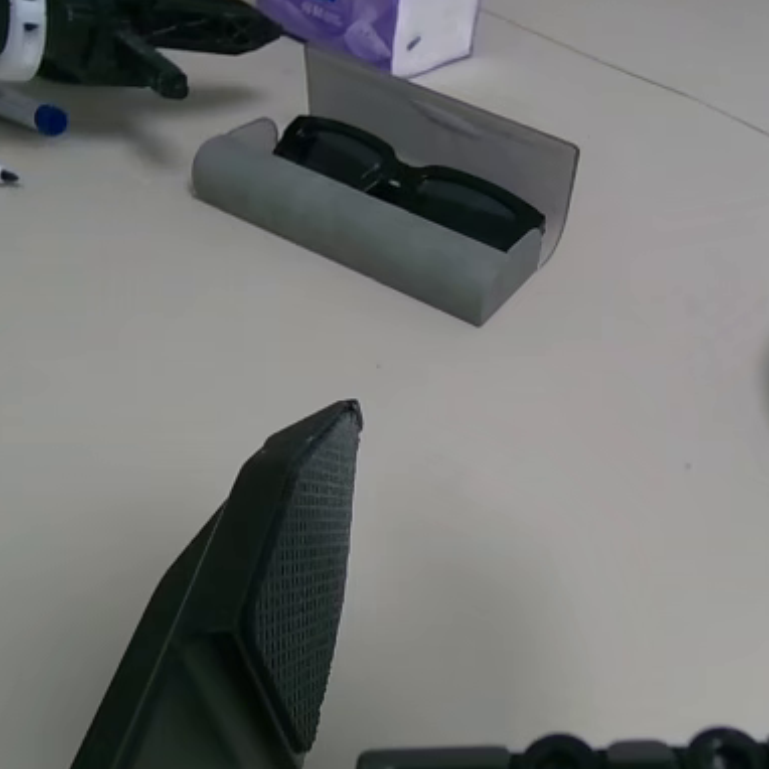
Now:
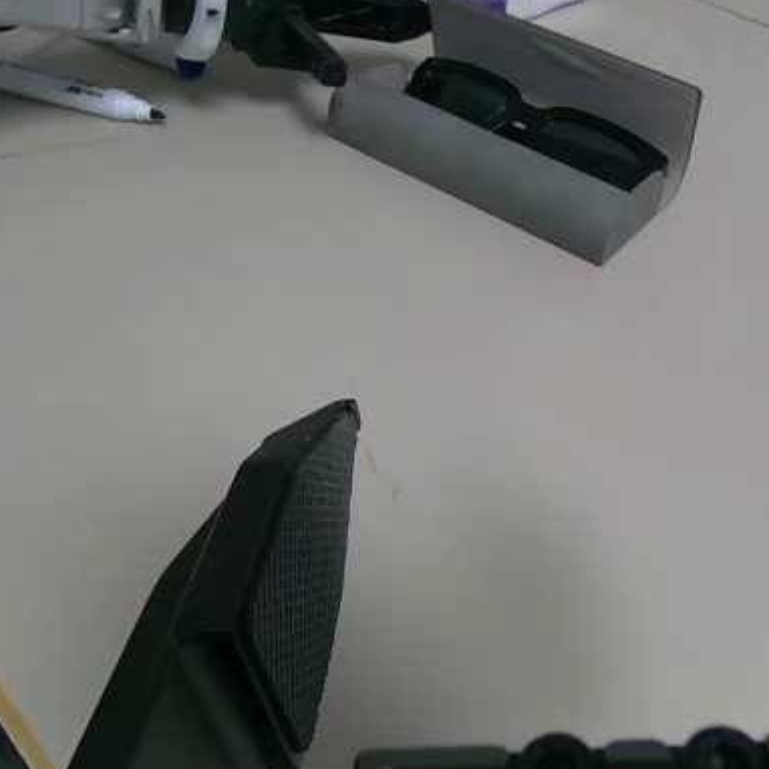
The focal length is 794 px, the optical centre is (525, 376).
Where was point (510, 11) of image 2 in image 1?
[394, 67]
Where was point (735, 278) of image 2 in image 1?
[616, 337]
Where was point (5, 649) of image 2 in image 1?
out of view
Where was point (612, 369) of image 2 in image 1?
[487, 436]
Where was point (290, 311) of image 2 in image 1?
[141, 384]
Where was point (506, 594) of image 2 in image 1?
[363, 690]
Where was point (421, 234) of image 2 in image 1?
[290, 298]
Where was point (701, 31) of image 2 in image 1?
[587, 87]
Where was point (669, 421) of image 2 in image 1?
[544, 490]
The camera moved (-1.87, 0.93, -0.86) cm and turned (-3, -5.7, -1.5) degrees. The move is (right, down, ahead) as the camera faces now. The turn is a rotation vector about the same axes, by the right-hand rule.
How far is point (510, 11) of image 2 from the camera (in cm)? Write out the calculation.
Same point in image 1: (394, 67)
Lens distortion: small
With the camera's turn undone = (394, 67) rotated by (3, 5.7, 1.5) degrees = (481, 19)
Disparity in x = 481 − 510 = -29 px
Pixels from centre = 481 − 525 = -44 px
Depth = (focal length × move right − pixels from centre × move ahead) / disparity = (794 × (-1.87) − (-44) × (-0.86)) / (-29) = (-1484.78 − 37.84) / (-29) = -1522.62 / (-29) = 52.5 cm
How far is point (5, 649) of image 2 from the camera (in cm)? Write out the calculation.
Same point in image 1: out of view, so can't triangulate
Depth ≈ 19.6 cm
